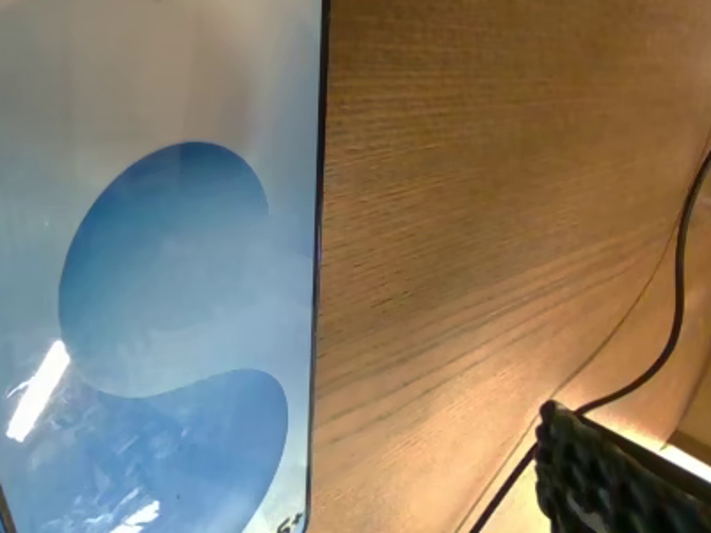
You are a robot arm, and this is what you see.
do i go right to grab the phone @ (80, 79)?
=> no
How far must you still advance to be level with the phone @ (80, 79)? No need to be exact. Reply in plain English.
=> Roughly 0.01 m ahead of the tips.
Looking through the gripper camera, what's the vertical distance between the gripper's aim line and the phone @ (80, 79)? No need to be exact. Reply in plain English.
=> Should be 0.06 m up.
